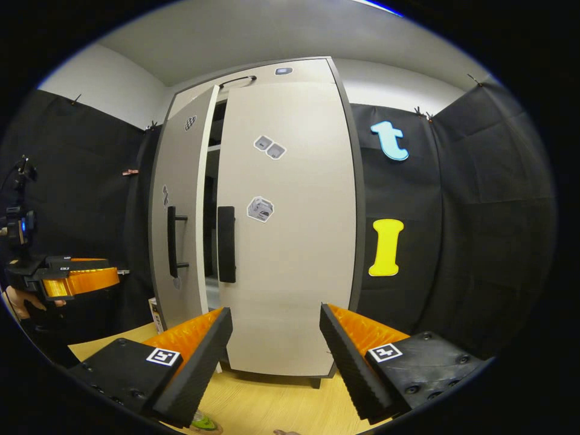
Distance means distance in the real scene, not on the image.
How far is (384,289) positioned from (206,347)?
1.046 metres

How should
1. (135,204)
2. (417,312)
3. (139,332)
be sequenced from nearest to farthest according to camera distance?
(139,332)
(417,312)
(135,204)

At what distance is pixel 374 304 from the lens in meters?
0.892

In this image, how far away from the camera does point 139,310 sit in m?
0.831

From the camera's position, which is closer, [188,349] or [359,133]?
[188,349]

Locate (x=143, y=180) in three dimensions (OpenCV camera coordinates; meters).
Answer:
(-0.978, -0.293, 1.012)

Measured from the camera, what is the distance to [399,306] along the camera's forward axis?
861 millimetres

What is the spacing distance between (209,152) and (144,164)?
102.6cm

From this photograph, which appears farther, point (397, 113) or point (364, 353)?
point (397, 113)

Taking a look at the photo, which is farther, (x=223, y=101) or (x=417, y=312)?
(x=417, y=312)

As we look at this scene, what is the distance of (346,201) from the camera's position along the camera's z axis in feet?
0.972

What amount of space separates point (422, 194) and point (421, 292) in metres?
0.614

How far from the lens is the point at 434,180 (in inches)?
33.47

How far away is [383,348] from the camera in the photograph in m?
0.065

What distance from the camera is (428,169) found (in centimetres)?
86.2

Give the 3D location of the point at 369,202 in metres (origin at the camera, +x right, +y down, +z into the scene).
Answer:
(0.404, -0.089, 0.920)

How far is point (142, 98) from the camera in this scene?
1.115 m

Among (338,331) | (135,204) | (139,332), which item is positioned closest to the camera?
(338,331)

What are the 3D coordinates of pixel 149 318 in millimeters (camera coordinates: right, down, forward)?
(-917, 766, 866)

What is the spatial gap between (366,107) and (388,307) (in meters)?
1.361

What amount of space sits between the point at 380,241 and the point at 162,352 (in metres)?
0.996

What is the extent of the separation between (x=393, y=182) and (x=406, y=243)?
366 mm

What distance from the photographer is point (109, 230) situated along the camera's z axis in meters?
0.770
